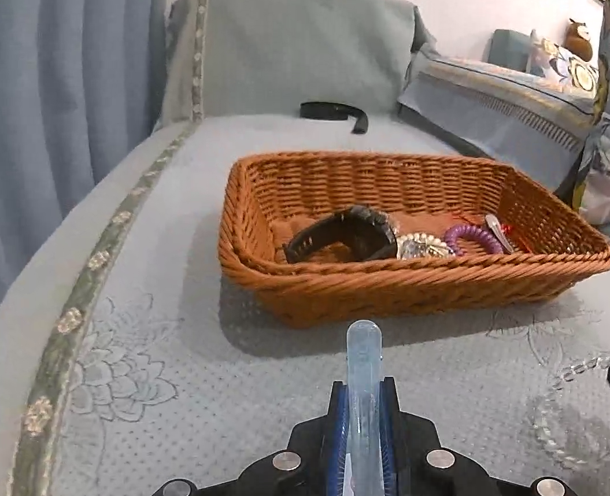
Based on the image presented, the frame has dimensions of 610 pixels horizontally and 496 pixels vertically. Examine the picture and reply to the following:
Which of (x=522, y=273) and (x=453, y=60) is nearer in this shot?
(x=522, y=273)

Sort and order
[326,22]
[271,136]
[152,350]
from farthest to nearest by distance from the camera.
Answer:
1. [326,22]
2. [271,136]
3. [152,350]

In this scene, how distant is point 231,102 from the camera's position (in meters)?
1.002

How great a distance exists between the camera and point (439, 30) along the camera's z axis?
1144 millimetres

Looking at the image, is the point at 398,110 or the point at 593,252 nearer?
the point at 593,252

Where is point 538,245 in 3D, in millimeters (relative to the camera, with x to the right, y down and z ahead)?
(214, -9, 279)

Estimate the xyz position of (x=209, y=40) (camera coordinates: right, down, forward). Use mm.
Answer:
(-318, -647, 940)

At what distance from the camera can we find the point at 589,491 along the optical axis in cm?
10.6

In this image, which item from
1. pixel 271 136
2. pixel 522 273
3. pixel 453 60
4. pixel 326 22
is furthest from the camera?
pixel 326 22

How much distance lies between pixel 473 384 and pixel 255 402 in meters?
0.125

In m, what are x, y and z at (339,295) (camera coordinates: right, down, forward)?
(0.016, 0.023, 0.170)

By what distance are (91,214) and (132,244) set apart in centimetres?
15.4

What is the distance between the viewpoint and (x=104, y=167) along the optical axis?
0.695 meters

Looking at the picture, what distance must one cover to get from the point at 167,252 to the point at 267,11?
3.200ft

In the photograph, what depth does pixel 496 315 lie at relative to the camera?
227 mm

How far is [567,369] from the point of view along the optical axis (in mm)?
180

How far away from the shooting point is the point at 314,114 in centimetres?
95.3

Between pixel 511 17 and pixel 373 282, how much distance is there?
1605mm

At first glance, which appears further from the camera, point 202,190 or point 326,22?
point 326,22

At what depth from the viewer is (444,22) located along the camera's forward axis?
1.124m

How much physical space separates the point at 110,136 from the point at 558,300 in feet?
2.825

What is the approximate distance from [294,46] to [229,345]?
1.028m

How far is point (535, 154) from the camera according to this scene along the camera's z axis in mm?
522
